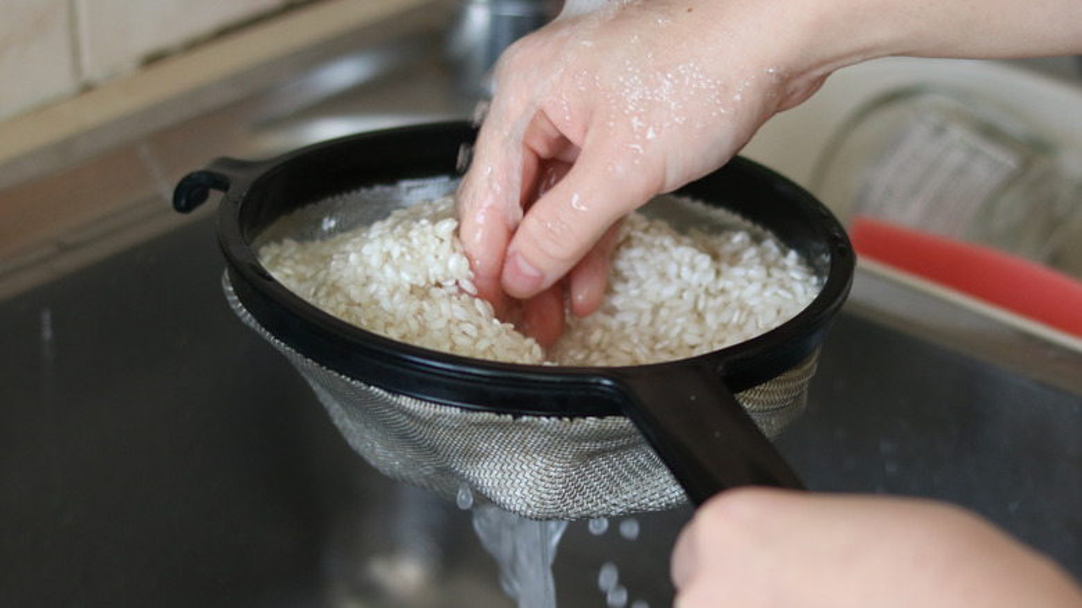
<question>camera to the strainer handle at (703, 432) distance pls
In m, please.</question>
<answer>~0.420 metres.</answer>
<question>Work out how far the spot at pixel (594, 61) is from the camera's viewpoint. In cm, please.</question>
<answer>~51.8 centimetres.</answer>
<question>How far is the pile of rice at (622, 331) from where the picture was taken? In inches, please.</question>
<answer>~22.0 inches.</answer>
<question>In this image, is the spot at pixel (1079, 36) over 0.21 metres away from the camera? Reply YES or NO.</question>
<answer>YES.</answer>
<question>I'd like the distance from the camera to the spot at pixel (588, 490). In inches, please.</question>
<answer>~20.6 inches.</answer>
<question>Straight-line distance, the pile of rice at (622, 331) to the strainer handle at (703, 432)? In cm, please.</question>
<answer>~14.1 centimetres.</answer>
